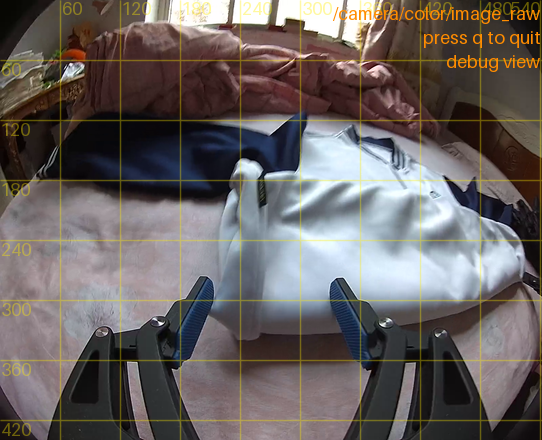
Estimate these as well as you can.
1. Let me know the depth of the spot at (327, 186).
20.3 centimetres.
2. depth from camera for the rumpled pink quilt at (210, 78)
38.3 centimetres.
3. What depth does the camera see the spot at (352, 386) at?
10.3 centimetres.
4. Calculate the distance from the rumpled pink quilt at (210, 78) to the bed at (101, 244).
42.9 centimetres.
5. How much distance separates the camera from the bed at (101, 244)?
15.8 centimetres.
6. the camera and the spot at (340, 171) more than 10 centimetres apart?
Yes.
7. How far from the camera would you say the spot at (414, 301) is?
13.3 centimetres.
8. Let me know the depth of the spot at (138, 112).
31.8 centimetres.
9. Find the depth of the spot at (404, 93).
70.6 centimetres.
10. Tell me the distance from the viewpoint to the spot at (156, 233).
17.9 centimetres.
